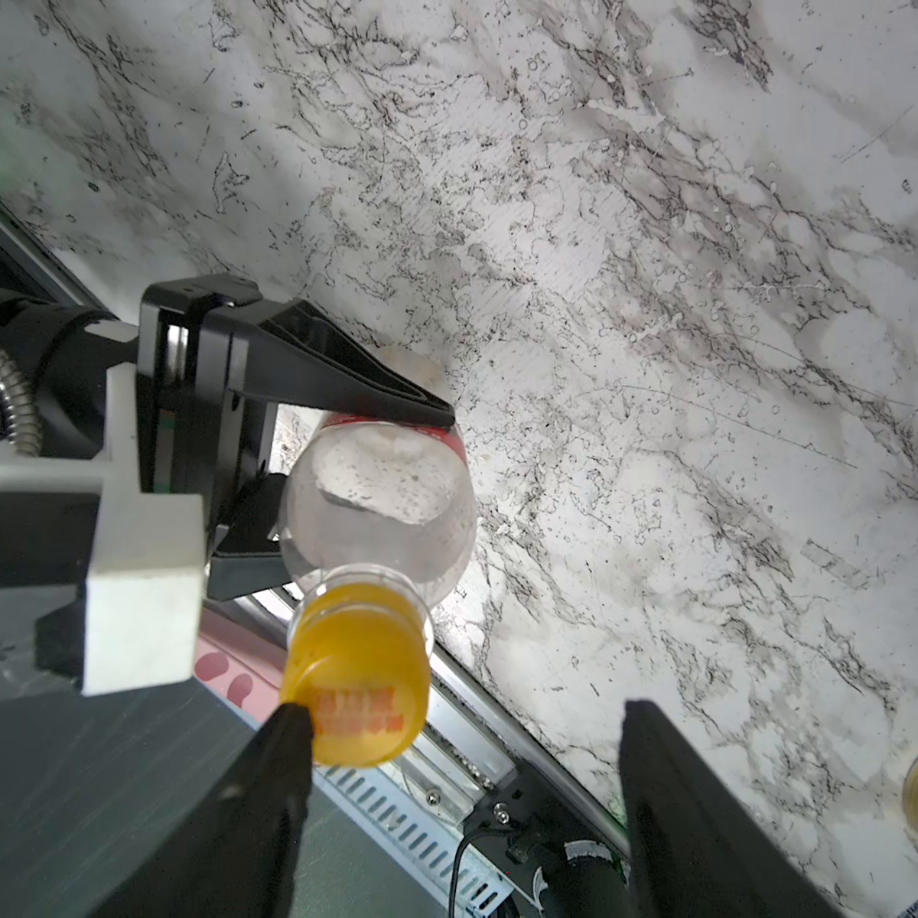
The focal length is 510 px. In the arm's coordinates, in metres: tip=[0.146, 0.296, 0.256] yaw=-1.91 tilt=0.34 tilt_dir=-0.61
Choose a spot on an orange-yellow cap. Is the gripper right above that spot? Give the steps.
Orange-yellow cap: pixel (357, 674)
Where the gripper would land: (442, 473)
Gap right in the picture ≈ -0.022 m
Gap up in the picture ≈ 0.009 m (as if seen from straight overhead; perspective puts the point's pixel below the landing spot)
Picture right, in the arm's axes = (cos(yaw), sin(yaw)) = (cos(-1.91), sin(-1.91)) = (-0.333, -0.943)
Picture up, in the arm's axes = (-sin(yaw), cos(yaw)) = (0.943, -0.333)
Move = gap right · picture right + gap up · picture up = -0.022 · (-0.333, -0.943) + 0.009 · (0.943, -0.333) = (0.016, 0.018) m
Goal = tip + move = (0.146, 0.296) + (0.016, 0.018) = (0.162, 0.314) m
Distance to move = √(0.016² + 0.018²) = 0.024 m
Lined up (within 0.02 m)? 0.024 ≥ 0.02, so no
